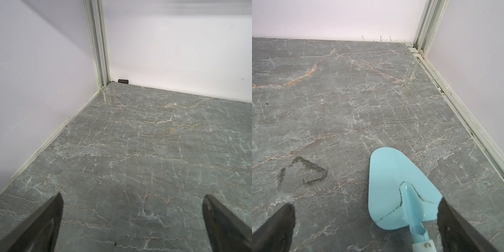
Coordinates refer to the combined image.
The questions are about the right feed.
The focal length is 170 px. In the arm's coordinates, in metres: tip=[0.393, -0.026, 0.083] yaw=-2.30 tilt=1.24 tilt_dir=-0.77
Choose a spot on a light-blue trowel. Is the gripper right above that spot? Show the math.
Light-blue trowel: pixel (398, 189)
Going straight down, the gripper lands at: (356, 241)
Offset right in the picture ~ 0.039 m
Offset up in the picture ~ 0.035 m
Picture right, in the arm's axes = (cos(yaw), sin(yaw)) = (cos(-2.30), sin(-2.30)) = (-0.666, -0.746)
Picture up, in the arm's axes = (-sin(yaw), cos(yaw)) = (0.746, -0.666)
Move = offset right * picture right + offset up * picture up = 0.039 * (-0.666, -0.746) + 0.035 * (0.746, -0.666) = (0.000, -0.052) m
New position = tip + move = (0.393, -0.026) + (0.000, -0.052) = (0.393, -0.078) m
Length of the move = sqrt(0.000**2 + (-0.052)**2) = 0.052 m
Lined up (within 0.02 m)? 0.052 >= 0.02, so no
